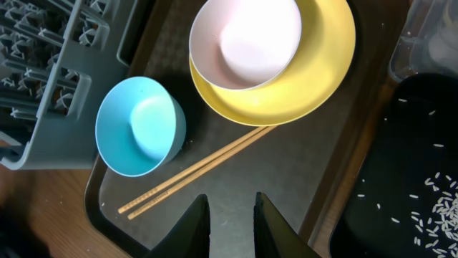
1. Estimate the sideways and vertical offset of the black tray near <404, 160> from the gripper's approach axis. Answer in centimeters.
right 17.1, down 5.0
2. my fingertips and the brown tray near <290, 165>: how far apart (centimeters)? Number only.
17.7
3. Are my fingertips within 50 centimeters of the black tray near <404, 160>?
yes
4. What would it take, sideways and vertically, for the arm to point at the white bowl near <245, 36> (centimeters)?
right 2.2, up 5.5
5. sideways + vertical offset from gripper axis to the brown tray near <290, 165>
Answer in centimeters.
right 6.9, down 7.4
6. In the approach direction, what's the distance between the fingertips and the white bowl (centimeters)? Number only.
23.4
